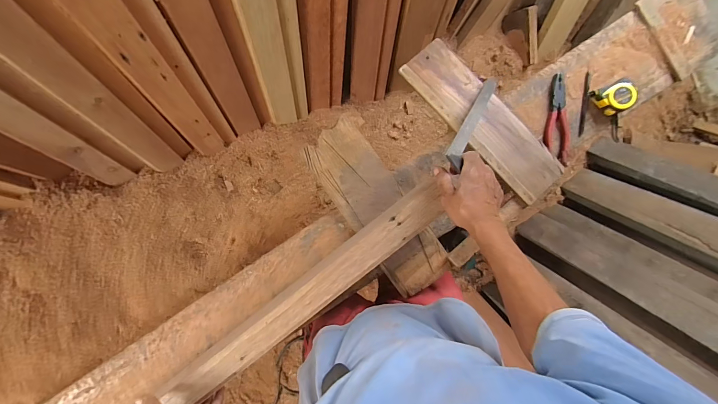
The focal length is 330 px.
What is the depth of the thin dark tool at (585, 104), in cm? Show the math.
Edge pixels: (589, 71), (580, 136)
Actual span across the line of sight ≈ 14.3 cm
Apparent span = sqrt((589 - 580)^2 + (136 - 71)^2) = 66 px
Depth = focal length * actual span / apparent span = 330 * 14.3 / 66 = 71.5 cm
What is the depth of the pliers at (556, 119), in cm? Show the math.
Edge pixels: (562, 72), (562, 164)
Actual span across the line of sight ≈ 19.6 cm
Apparent span = 164 - 72 = 92 px
Depth = focal length * actual span / apparent span = 330 * 19.6 / 92 = 70.3 cm
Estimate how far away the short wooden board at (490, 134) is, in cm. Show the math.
Edge pixels: (418, 53), (548, 188)
Actual span across the line of sight ≈ 40.0 cm
Apparent span = sqrt((548 - 418)^2 + (188 - 53)^2) = 187 px
Depth = focal length * actual span / apparent span = 330 * 40.0 / 187 = 70.6 cm
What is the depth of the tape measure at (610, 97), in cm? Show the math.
Edge pixels: (595, 105), (637, 88)
Actual span across the line of sight ≈ 9.6 cm
Apparent span = sqrt((637 - 595)^2 + (105 - 88)^2) = 45 px
Depth = focal length * actual span / apparent span = 330 * 9.6 / 45 = 70.4 cm
